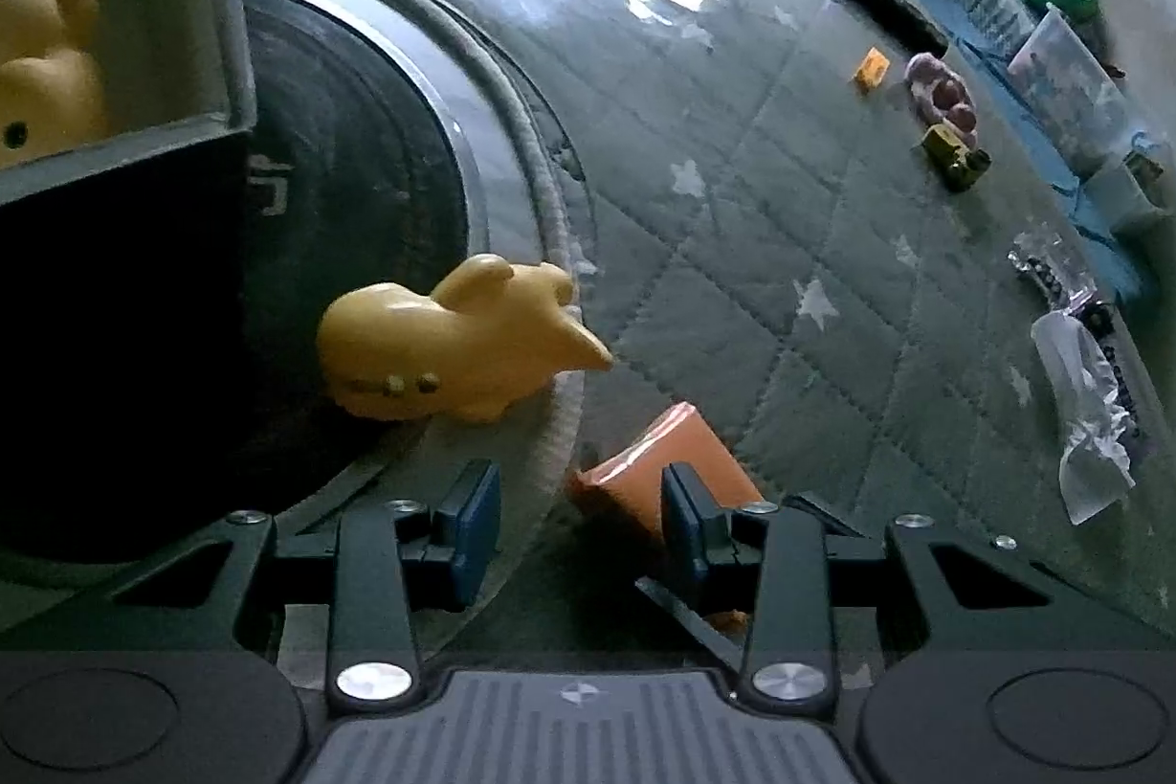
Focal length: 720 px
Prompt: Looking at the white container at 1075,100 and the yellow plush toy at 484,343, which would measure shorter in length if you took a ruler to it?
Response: the yellow plush toy

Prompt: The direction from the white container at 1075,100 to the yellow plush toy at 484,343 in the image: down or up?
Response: down

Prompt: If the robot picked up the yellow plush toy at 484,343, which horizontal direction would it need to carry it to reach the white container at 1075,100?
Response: right

